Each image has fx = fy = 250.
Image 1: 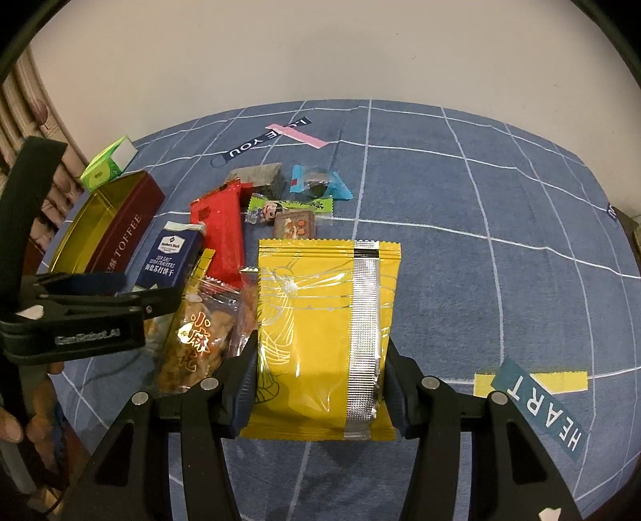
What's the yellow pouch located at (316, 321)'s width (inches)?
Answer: About 2.2 inches across.
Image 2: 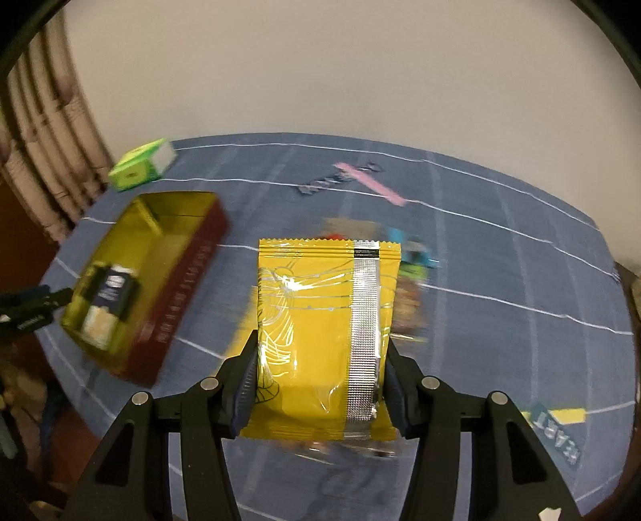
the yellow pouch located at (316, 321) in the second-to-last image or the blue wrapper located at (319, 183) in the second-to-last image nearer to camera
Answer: That's the yellow pouch.
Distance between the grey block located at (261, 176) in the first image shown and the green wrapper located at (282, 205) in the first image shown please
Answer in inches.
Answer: It comes to 1.7 inches.
